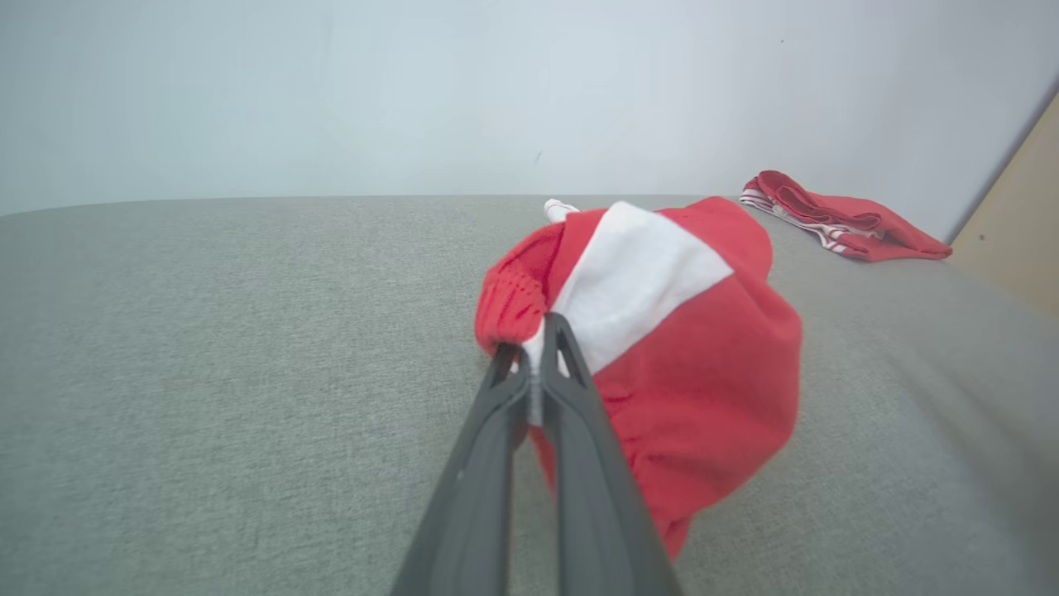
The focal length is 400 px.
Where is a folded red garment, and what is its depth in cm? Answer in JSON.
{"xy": [843, 223], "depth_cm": 42.8}
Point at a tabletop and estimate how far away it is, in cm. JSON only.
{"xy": [207, 331], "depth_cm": 21.7}
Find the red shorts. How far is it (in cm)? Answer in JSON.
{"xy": [703, 372], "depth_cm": 12.5}
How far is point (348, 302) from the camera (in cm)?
24.8
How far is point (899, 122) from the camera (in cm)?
77.6
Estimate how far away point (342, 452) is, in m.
0.176
